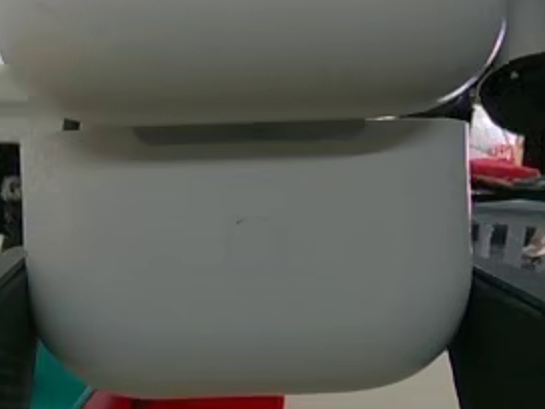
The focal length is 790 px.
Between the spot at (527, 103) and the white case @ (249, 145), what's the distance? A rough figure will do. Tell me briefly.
I'd say 32 centimeters.
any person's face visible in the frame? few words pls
No, no face visible.
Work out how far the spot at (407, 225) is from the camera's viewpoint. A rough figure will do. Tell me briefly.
9 centimeters, roughly.
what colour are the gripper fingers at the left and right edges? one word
Black
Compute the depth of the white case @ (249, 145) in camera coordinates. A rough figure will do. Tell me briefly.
That's 9 centimeters.
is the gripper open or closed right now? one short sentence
The gripper is open, with its fingers spread wide apart.
